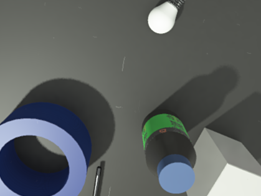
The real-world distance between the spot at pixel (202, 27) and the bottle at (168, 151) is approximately 135 mm.
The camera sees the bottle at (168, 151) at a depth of 246 mm.
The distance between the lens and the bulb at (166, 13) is 263 mm.
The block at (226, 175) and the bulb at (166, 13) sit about 160 mm from each other.
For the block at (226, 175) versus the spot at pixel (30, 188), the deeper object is the spot at pixel (30, 188).
